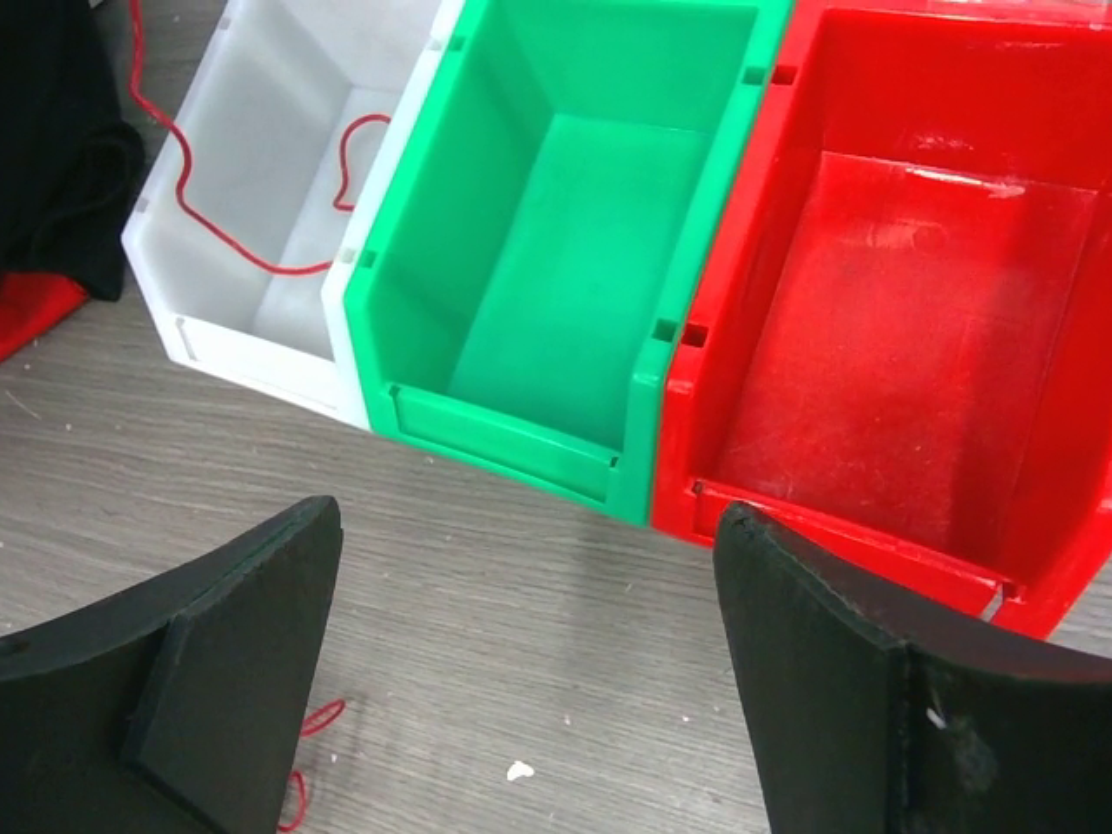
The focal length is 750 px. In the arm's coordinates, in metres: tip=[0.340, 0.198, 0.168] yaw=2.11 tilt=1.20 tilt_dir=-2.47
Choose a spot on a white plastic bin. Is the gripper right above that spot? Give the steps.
White plastic bin: at (313, 61)
Where the gripper would land: (660, 586)
Gap right in the picture ~ -0.148 m
Gap up in the picture ~ 0.253 m
Picture right, in the arm's axes = (cos(yaw), sin(yaw)) = (cos(2.11), sin(2.11)) = (-0.513, 0.858)
Picture up, in the arm's axes = (-sin(yaw), cos(yaw)) = (-0.858, -0.513)
Move = gap right * picture right + gap up * picture up = -0.148 * (-0.513, 0.858) + 0.253 * (-0.858, -0.513) = (-0.141, -0.257) m
Target = tip + move = (0.340, 0.198) + (-0.141, -0.257) = (0.199, -0.059) m
Length of the move = sqrt((-0.141)**2 + (-0.257)**2) = 0.293 m
Lined up (within 0.02 m)? 0.293 >= 0.02, so no
